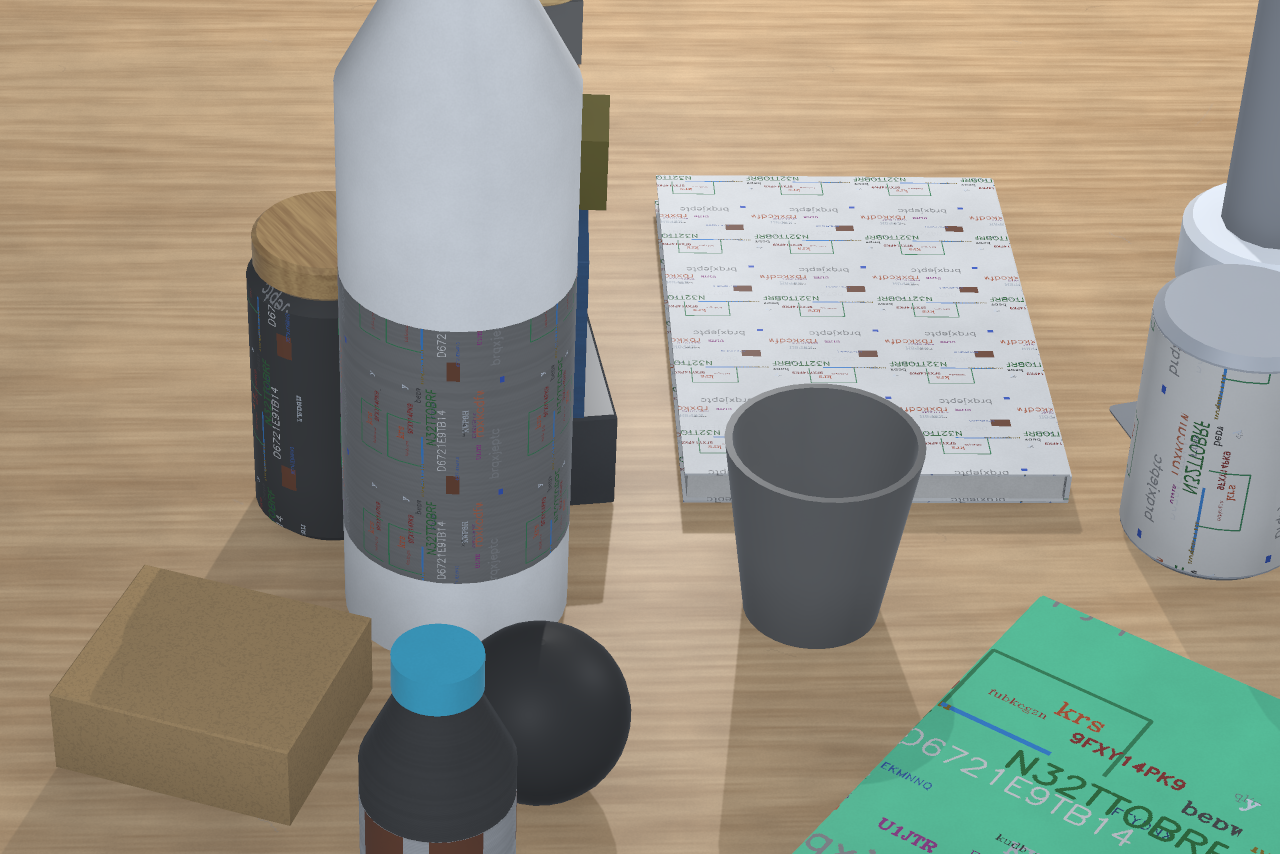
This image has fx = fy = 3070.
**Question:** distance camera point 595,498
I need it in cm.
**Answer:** about 126.7 centimetres

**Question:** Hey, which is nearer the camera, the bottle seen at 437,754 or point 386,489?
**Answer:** the bottle seen at 437,754

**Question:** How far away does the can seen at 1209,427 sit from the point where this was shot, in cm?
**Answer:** about 119.9 centimetres

